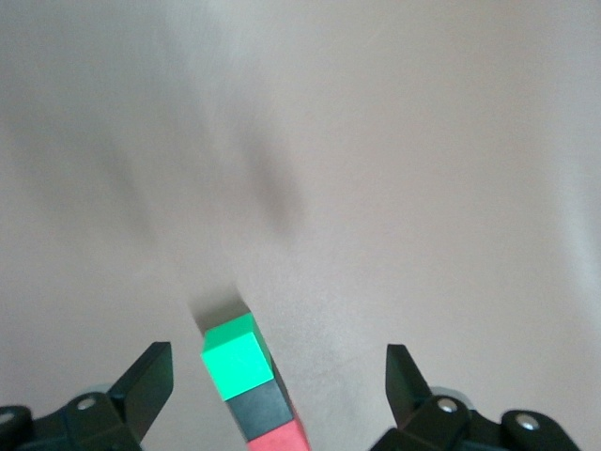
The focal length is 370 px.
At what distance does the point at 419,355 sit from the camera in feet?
0.950

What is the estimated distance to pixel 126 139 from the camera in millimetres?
245

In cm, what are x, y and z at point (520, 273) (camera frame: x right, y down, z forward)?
(17.9, 3.6, 29.7)

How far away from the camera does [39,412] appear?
246mm

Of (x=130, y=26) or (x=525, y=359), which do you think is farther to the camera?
(x=525, y=359)

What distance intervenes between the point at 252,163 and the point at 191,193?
4.7cm

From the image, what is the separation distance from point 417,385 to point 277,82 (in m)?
0.215

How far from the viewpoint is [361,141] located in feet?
0.885

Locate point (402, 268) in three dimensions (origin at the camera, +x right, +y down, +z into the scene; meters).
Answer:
(0.077, 0.030, 0.285)

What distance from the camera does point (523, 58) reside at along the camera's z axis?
0.901 feet

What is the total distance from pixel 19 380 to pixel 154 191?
15.8 centimetres

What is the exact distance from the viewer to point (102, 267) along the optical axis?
0.250 m

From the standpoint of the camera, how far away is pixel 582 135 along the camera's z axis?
28.9 centimetres

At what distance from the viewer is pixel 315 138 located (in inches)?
10.45

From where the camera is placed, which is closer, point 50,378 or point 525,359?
point 50,378

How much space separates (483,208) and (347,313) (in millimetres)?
135

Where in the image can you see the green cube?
(237, 357)
